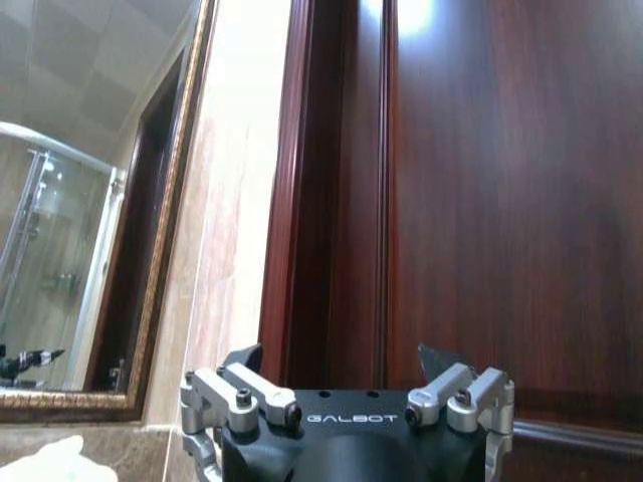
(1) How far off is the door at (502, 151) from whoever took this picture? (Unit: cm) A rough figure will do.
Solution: Around 48 cm.
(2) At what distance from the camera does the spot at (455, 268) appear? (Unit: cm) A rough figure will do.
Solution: Around 49 cm.
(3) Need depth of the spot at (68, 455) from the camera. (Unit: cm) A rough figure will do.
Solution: 53 cm.
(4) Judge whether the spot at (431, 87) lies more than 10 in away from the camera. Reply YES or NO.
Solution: YES
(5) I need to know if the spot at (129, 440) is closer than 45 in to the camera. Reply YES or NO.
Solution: YES
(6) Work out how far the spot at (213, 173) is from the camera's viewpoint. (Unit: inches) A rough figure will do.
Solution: Roughly 39 in from the viewpoint.
